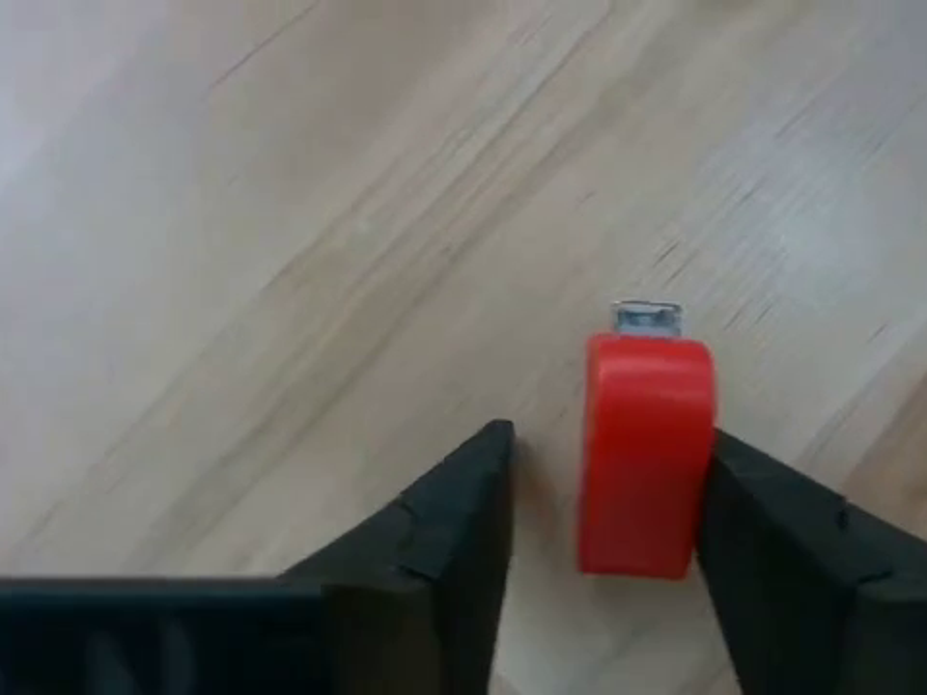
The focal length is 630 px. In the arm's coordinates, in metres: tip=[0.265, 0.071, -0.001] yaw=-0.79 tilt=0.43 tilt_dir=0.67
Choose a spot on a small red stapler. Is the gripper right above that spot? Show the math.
Small red stapler: at (647, 454)
Where the gripper would land: (599, 462)
Offset right in the image ≈ 0.004 m
Offset up in the image ≈ 0.004 m
Image right, in the arm's axes = (cos(yaw), sin(yaw)) = (cos(-0.79), sin(-0.79)) = (0.704, -0.710)
Image up, in the arm's axes = (-sin(yaw), cos(yaw)) = (0.710, 0.704)
Move = offset right × image right + offset up × image up = 0.004 × (0.704, -0.710) + 0.004 × (0.710, 0.704) = (0.006, 0.000) m
Target = tip + move = (0.265, 0.071) + (0.006, 0.000) = (0.271, 0.071) m
Distance to move = √(0.006² + 0.000²) = 0.006 m
Lined up (within 0.02 m)? 0.006 < 0.02, so yes
